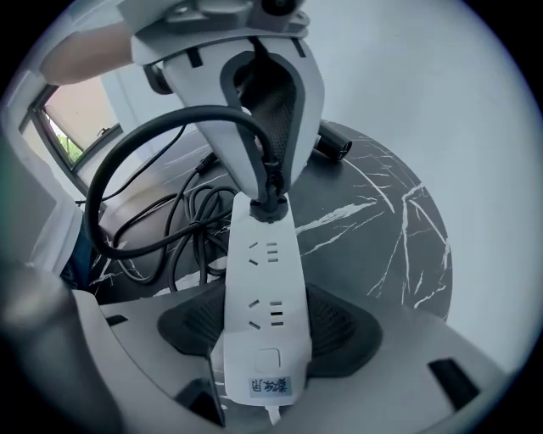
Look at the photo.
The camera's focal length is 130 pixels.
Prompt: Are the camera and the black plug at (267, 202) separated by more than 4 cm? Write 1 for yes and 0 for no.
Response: 1

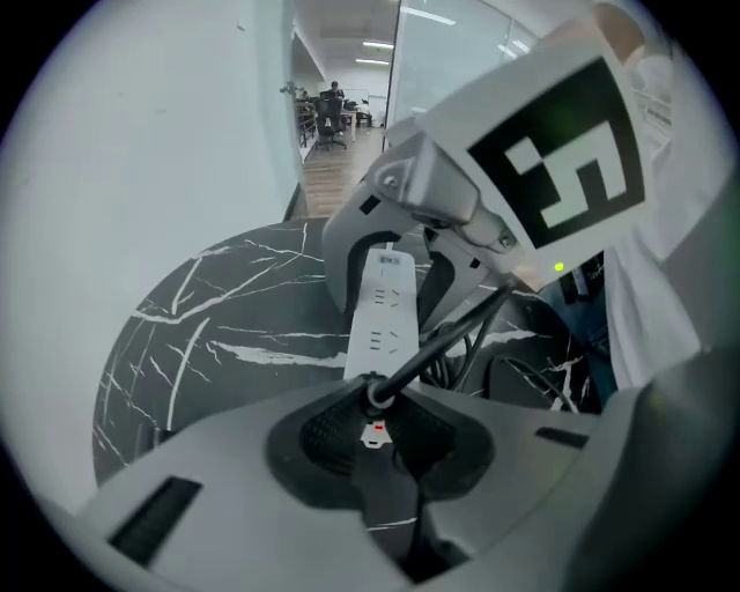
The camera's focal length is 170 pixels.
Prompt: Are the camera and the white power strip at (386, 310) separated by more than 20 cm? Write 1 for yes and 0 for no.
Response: 0

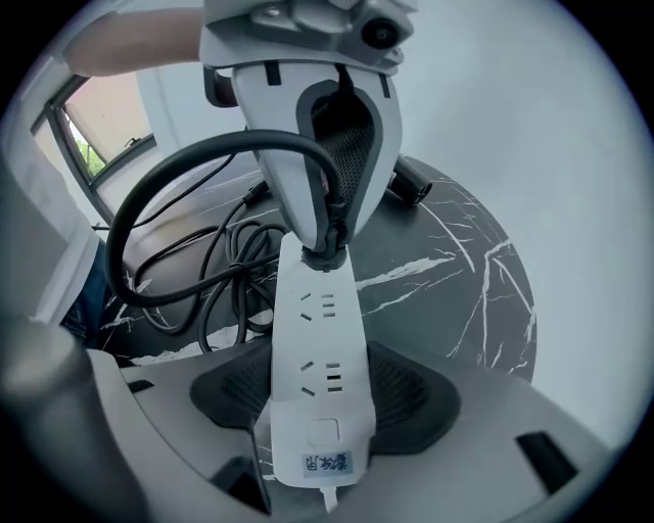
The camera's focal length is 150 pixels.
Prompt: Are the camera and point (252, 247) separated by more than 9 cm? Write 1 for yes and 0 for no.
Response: 1

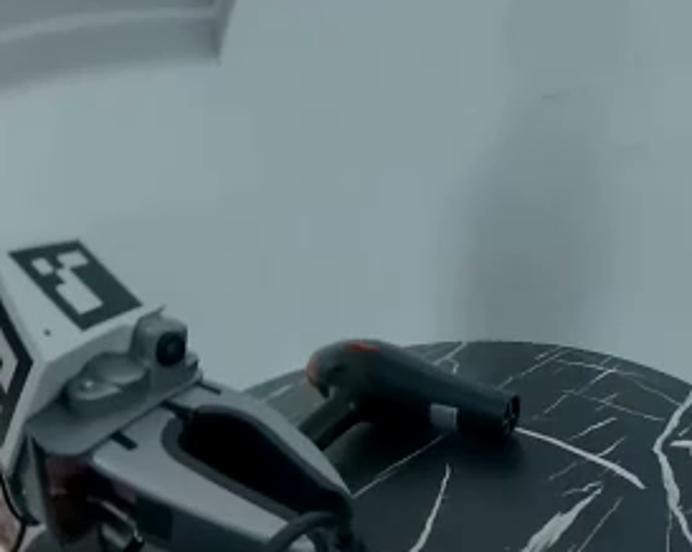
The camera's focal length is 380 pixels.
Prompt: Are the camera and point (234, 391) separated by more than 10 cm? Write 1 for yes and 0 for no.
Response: 1

